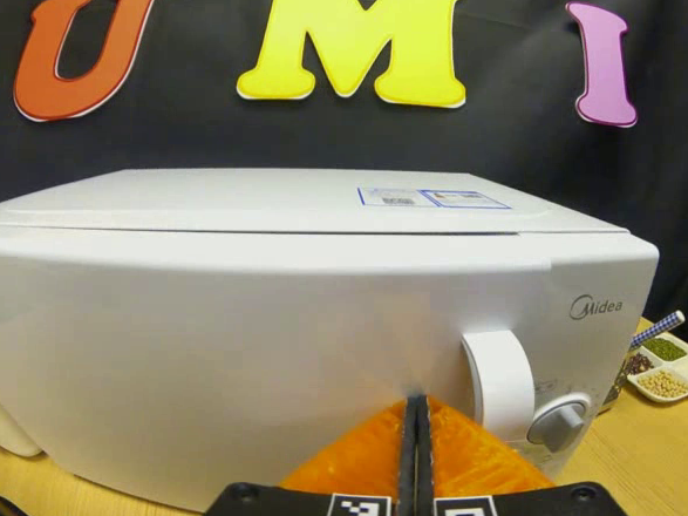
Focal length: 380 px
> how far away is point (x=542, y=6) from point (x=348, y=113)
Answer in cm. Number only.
42.4
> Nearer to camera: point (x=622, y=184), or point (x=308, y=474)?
point (x=308, y=474)
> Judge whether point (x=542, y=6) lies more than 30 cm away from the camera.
yep
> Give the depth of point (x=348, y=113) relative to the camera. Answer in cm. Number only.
50.3
